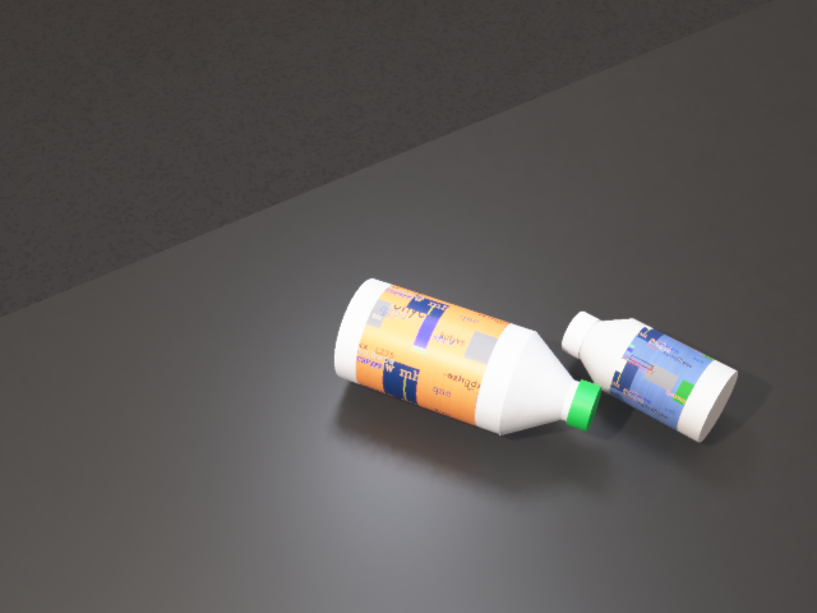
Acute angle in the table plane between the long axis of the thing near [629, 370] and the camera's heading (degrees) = 53
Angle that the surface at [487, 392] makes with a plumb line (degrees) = 32
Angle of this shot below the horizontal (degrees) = 47
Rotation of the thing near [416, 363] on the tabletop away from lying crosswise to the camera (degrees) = 24
